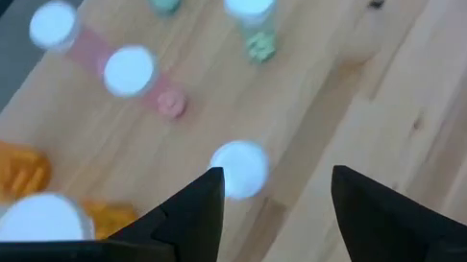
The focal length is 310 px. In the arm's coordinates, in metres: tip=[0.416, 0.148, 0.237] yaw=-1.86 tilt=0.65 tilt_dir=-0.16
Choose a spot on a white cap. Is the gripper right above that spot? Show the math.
White cap: pixel (240, 156)
Spot straight below the gripper: (280, 207)
Gap right in the picture ≈ -0.017 m
Gap up in the picture ≈ 0.014 m
Picture right, in the arm's axes = (cos(yaw), sin(yaw)) = (cos(-1.86), sin(-1.86)) = (-0.285, -0.958)
Picture up, in the arm's axes = (-sin(yaw), cos(yaw)) = (0.958, -0.285)
Move = gap right * picture right + gap up * picture up = -0.017 * (-0.285, -0.958) + 0.014 * (0.958, -0.285) = (0.018, 0.012) m
New position = tip + move = (0.416, 0.148) + (0.018, 0.012) = (0.434, 0.160) m
Length of the move = sqrt(0.018^2 + 0.012^2) = 0.022 m
Lined up (within 0.02 m)? 0.022 >= 0.02, so no
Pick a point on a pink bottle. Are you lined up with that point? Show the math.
Pink bottle: pixel (134, 77)
Spot straight below the gripper: (280, 207)
Gap right in the picture ≈ -0.071 m
Gap up in the picture ≈ 0.055 m
Picture right, in the arm's axes = (cos(yaw), sin(yaw)) = (cos(-1.86), sin(-1.86)) = (-0.285, -0.958)
Picture up, in the arm's axes = (-sin(yaw), cos(yaw)) = (0.958, -0.285)
Move = gap right * picture right + gap up * picture up = -0.071 * (-0.285, -0.958) + 0.055 * (0.958, -0.285) = (0.073, 0.052) m
New position = tip + move = (0.416, 0.148) + (0.073, 0.052) = (0.489, 0.200) m
Length of the move = sqrt(0.073^2 + 0.052^2) = 0.090 m
Lined up (within 0.02 m)? 0.090 >= 0.02, so no
